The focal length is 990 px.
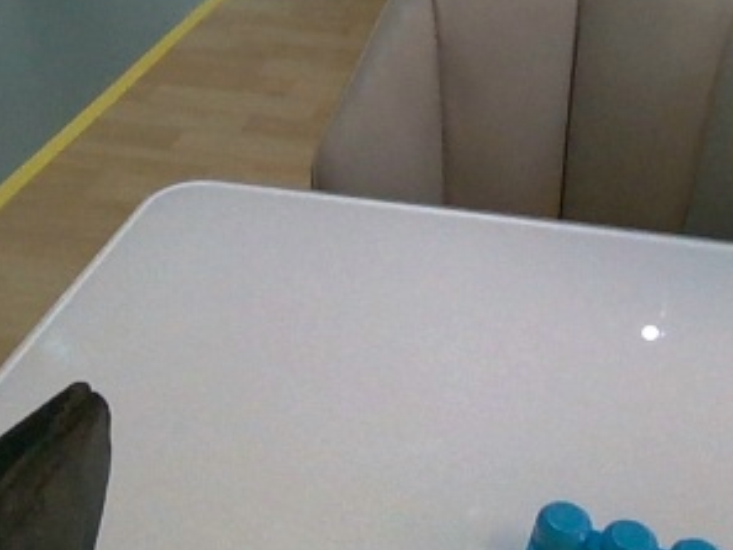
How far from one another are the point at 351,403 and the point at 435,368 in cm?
6.6

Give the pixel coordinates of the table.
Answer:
(371, 351)

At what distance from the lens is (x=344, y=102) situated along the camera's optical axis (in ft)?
2.89

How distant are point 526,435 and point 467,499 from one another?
0.07m

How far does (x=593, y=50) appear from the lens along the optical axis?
83.1 centimetres

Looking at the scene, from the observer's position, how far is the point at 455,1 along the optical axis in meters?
0.83

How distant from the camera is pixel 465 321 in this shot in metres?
0.72

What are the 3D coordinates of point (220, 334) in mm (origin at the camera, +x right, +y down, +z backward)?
(-101, 41, -703)

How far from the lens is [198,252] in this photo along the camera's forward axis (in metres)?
0.79

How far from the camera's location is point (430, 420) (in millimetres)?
621

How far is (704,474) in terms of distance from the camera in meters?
0.57

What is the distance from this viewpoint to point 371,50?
2.830 ft

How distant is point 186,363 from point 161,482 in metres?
0.11

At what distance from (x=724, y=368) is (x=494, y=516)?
218 millimetres

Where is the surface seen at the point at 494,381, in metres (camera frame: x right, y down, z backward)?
(0.085, 0.070, -0.654)

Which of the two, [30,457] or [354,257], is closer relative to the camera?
[30,457]

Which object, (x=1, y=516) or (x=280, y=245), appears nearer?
(x=1, y=516)

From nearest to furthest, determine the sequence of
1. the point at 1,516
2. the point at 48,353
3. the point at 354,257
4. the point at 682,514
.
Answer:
1. the point at 1,516
2. the point at 682,514
3. the point at 48,353
4. the point at 354,257
